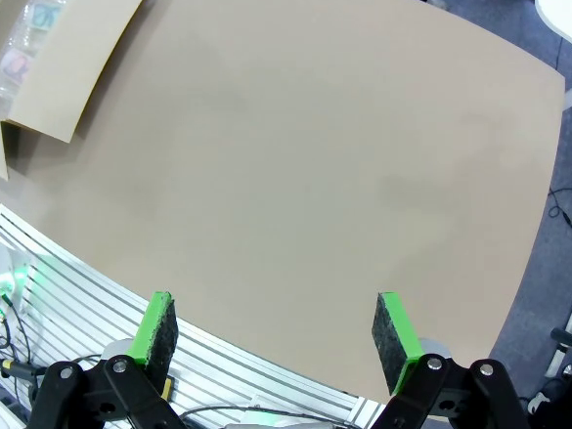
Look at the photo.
Input: How distant is the open cardboard box at (61, 53) from the bare tan table at (339, 169) (inches)?
Output: 19.2 inches.
Input: How distant is the surface at (18, 15) from the surface at (108, 295) (inches)?
Output: 27.2 inches.
Input: How distant is the surface at (549, 205) from the surface at (213, 158) (inches)?
Output: 56.5 inches.
Input: How distant is the surface at (529, 211) from the surface at (403, 98) (inches)?
Output: 10.0 inches.
Input: Given the open cardboard box at (61, 53) and the surface at (18, 15), return the one farther from the camera.
Output: The surface at (18, 15).
